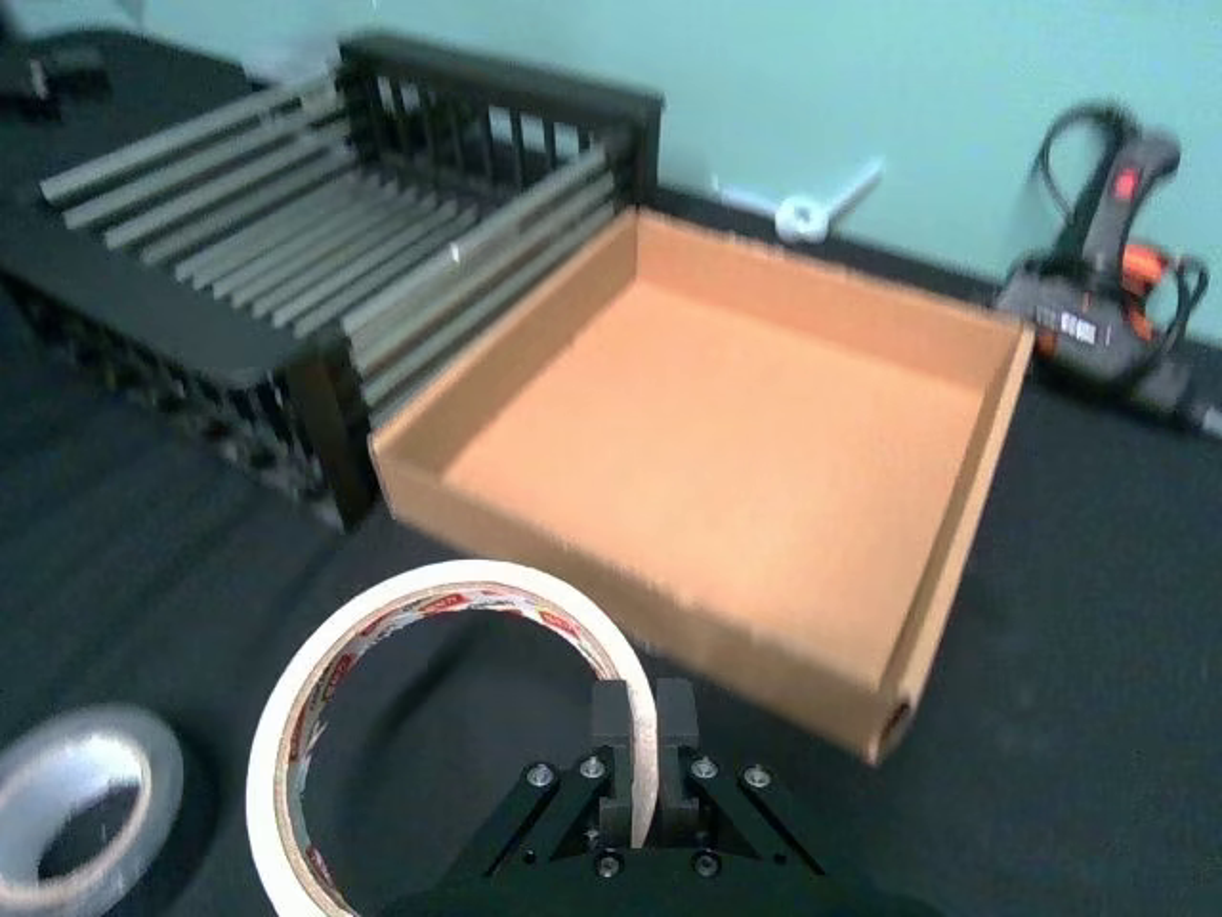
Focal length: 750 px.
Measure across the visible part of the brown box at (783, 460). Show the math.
Physical span ≈ 20.0 cm
Endpoints: (506, 319), (966, 553)
Span in the image = √((966 - 506)² + (553 - 319)²) = 516 px
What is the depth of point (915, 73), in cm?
37.1
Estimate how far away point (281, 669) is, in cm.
25.3
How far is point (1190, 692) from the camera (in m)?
0.244
